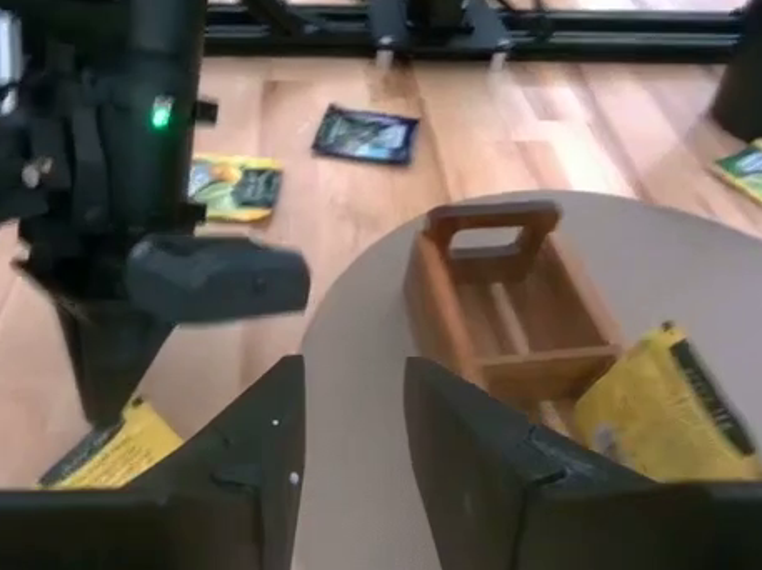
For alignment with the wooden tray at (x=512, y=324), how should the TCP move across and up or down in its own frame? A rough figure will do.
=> It's 10 centimetres to the right and 7 centimetres down in the gripper's frame.
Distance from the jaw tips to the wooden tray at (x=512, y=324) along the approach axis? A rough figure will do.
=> About 18 centimetres, forward only.
